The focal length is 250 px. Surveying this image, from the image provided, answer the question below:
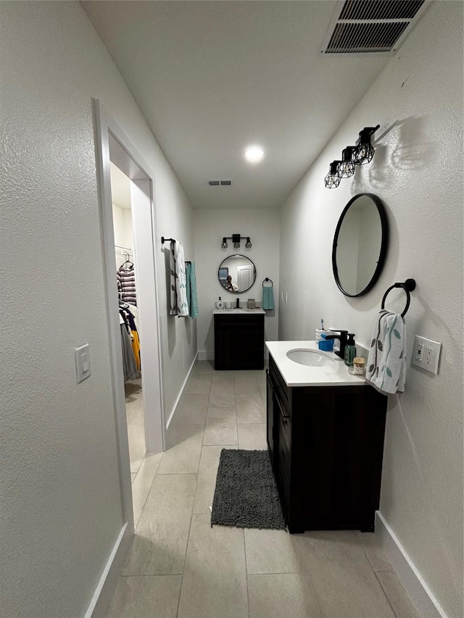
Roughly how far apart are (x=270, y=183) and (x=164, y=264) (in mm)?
1649

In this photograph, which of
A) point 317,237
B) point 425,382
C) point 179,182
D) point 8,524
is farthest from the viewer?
point 179,182

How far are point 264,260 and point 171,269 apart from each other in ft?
7.01

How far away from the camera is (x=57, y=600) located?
0.80 m

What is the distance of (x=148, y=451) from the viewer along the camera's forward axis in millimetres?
2072

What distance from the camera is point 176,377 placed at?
2592 millimetres

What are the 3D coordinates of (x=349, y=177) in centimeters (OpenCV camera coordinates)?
(80, -89, 168)

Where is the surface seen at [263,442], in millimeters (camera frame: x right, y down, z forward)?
(277, 1172, 2168)

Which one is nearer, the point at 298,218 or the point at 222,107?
the point at 222,107

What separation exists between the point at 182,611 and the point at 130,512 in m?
0.49

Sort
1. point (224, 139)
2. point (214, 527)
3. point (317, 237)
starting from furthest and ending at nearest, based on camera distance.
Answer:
point (317, 237) > point (224, 139) > point (214, 527)

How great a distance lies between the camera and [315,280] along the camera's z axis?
2.40 meters

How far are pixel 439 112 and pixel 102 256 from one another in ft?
4.93

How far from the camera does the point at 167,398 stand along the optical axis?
84.8 inches

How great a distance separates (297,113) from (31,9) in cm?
143

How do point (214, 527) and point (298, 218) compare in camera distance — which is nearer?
point (214, 527)

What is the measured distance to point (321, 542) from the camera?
136cm

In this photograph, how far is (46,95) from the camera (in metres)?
0.78

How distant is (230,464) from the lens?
191 centimetres

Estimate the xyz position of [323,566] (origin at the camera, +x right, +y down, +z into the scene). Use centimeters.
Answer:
(46, 130, 124)

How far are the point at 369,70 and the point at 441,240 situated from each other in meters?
1.06

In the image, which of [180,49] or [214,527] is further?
[214,527]

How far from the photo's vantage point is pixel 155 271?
6.22ft
